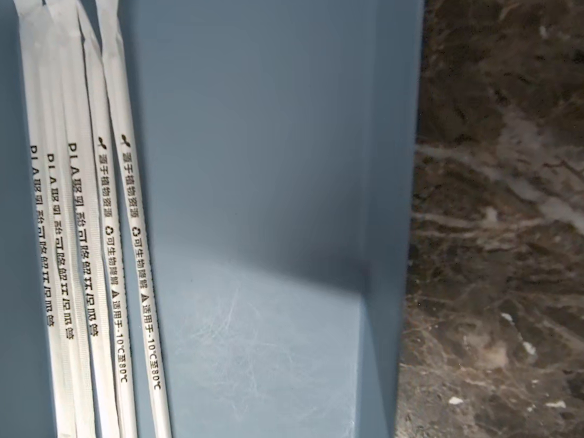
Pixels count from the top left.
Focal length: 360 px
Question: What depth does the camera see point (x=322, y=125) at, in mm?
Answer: Roughly 148 mm from the viewpoint.

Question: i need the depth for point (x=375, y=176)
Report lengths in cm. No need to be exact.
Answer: 14 cm from the camera.

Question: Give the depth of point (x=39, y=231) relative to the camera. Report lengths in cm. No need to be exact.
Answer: Roughly 16 cm.

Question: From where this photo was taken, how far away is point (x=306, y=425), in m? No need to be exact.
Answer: Its depth is about 0.15 m.

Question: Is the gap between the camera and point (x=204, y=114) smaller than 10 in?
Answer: Yep.

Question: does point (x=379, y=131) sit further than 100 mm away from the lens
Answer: Yep.

